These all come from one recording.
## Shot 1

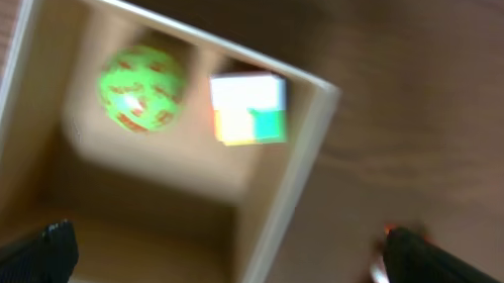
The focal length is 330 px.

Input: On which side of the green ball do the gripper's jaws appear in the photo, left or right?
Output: right
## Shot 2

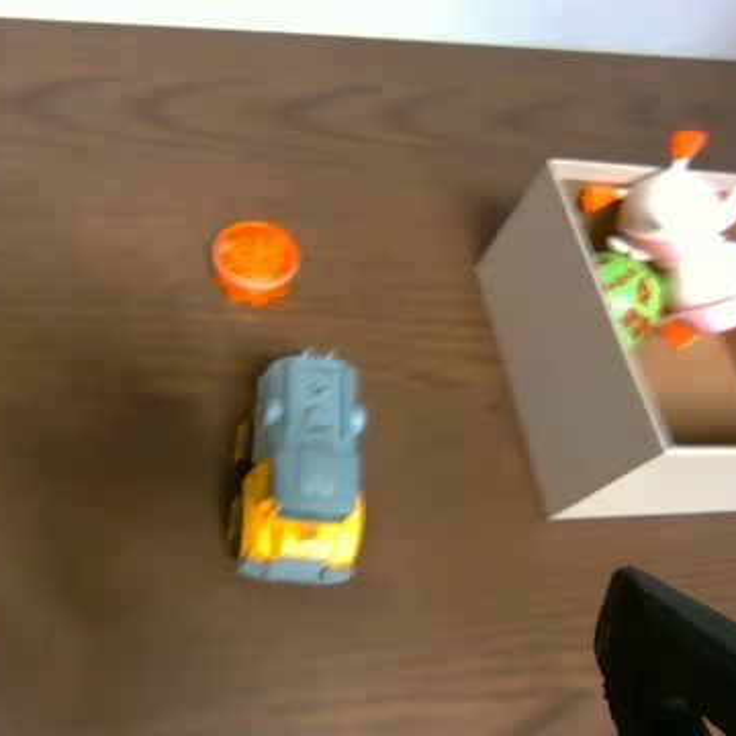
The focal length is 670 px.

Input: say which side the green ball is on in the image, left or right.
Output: right
